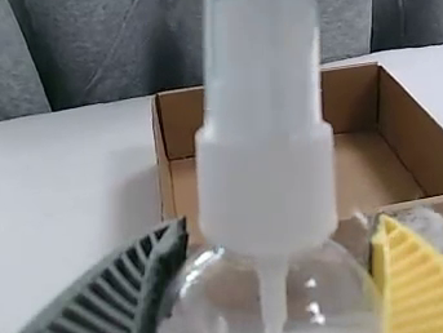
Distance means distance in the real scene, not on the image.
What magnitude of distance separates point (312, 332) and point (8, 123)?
17.43 inches

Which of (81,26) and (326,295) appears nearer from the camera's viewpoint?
(326,295)

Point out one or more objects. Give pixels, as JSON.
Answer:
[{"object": "clear bottle", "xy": [268, 329]}]

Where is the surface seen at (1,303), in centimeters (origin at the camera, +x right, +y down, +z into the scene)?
(-12.3, 7.6, 34.3)

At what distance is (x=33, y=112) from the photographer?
0.524m

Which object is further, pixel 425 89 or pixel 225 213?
pixel 425 89

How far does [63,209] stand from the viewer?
0.409 metres

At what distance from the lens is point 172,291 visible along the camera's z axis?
0.458ft

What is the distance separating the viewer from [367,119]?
18.07 inches

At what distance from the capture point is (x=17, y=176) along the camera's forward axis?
45.1 cm

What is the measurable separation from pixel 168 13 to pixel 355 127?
192 mm

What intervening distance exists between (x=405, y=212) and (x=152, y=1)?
0.294 meters

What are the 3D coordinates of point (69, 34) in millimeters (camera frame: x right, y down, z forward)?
(-132, -115, 503)

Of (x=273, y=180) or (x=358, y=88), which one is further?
(x=358, y=88)

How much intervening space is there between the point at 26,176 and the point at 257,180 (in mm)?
359

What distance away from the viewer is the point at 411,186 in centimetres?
39.9

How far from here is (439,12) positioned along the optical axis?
1.803 ft

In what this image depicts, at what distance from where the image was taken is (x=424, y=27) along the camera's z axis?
0.562 m
